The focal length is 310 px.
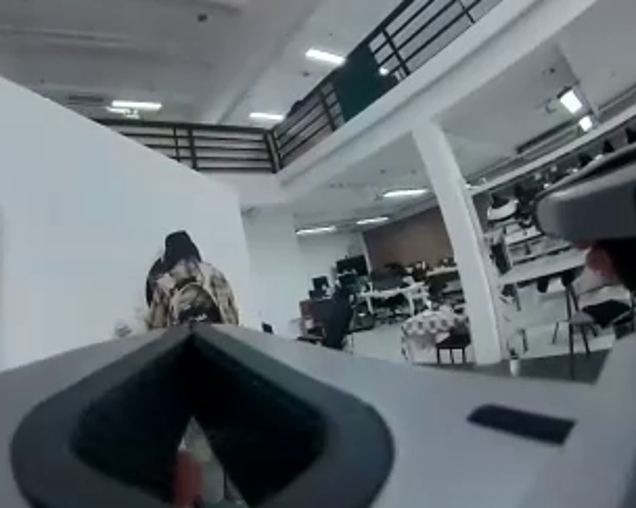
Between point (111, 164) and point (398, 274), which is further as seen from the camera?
point (398, 274)

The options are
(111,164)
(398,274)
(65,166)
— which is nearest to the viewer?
(65,166)

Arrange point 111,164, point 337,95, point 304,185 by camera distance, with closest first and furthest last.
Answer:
1. point 111,164
2. point 337,95
3. point 304,185

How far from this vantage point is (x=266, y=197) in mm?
4580

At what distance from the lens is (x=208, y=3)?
13.238ft

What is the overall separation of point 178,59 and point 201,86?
1086mm

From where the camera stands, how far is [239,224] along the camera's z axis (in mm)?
2608

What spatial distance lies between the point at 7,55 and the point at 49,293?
17.942 ft

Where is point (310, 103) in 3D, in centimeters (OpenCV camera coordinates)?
(0.4, -211.5, 431.9)

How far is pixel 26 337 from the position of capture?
55.93 inches

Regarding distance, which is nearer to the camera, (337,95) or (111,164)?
(111,164)

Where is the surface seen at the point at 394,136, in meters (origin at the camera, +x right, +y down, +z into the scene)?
(0.880, -1.210, 3.461)

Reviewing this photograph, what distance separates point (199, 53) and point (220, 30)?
695 mm

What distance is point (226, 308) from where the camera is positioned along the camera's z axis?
5.567ft

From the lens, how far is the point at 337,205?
6154mm

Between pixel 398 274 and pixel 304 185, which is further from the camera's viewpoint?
pixel 398 274

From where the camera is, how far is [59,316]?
1577 mm

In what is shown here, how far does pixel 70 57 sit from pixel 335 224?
6.587 m

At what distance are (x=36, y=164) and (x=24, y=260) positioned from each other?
27.84 inches

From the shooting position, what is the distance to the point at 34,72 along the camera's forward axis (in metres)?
3.626

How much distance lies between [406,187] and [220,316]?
5210 millimetres

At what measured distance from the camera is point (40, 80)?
12.817ft

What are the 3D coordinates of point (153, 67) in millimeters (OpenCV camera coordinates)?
(-3094, -3715, 4974)
